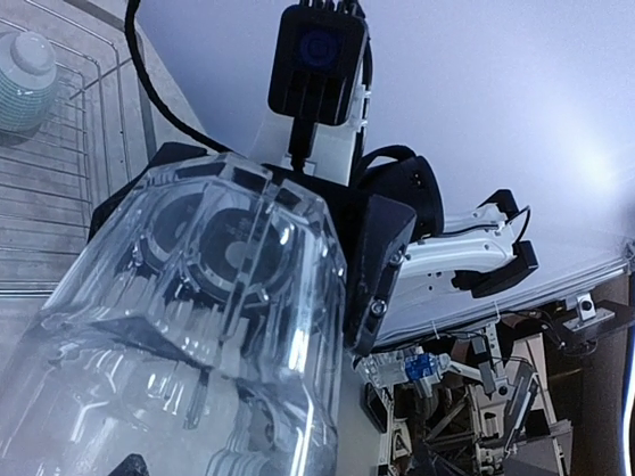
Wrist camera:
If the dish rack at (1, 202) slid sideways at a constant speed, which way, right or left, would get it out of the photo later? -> right
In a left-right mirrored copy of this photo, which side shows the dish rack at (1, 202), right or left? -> right
